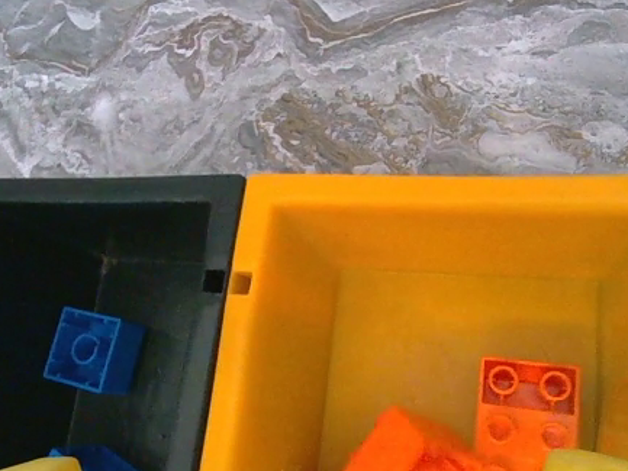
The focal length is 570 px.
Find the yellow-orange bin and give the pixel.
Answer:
(277, 355)

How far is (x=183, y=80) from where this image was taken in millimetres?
301

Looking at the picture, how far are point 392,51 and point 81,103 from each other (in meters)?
0.175

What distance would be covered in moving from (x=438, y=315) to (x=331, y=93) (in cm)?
11.7

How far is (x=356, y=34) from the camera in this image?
10.86 inches

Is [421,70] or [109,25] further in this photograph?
[109,25]

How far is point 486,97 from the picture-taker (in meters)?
0.245

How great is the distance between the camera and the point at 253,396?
0.161 meters

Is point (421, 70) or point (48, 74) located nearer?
point (421, 70)

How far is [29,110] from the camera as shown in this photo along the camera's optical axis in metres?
0.330

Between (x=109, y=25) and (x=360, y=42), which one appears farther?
(x=109, y=25)

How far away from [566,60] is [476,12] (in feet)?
0.152

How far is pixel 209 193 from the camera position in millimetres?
179

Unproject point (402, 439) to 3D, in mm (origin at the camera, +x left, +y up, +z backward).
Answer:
(-27, -61, -167)

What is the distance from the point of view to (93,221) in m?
0.215

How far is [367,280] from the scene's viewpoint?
23.2 cm

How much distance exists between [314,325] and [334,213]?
0.055 meters

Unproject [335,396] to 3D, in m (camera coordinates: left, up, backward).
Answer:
(-0.009, -0.064, -0.223)

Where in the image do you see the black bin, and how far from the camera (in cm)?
(2,229), 22.0 cm
